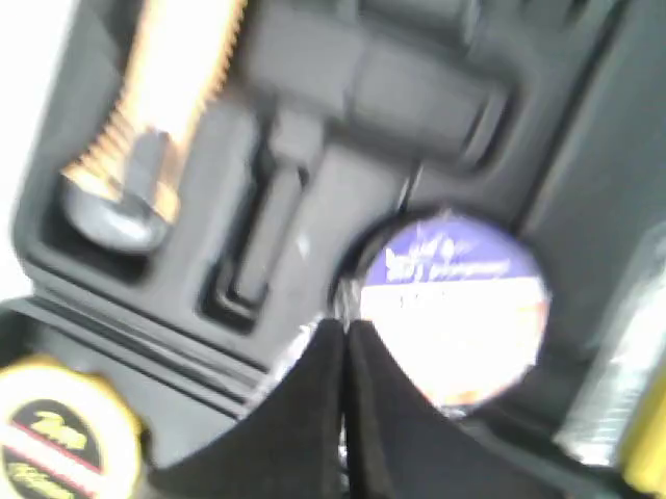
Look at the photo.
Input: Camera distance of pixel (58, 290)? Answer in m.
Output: 0.176 metres.
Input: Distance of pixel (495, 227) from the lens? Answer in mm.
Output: 152 millimetres.
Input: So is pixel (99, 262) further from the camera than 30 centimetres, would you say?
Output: No.
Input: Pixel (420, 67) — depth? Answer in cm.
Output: 16.4 centimetres.
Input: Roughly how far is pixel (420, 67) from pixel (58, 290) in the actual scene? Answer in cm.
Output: 14.2 centimetres.
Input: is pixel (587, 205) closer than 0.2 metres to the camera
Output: Yes.
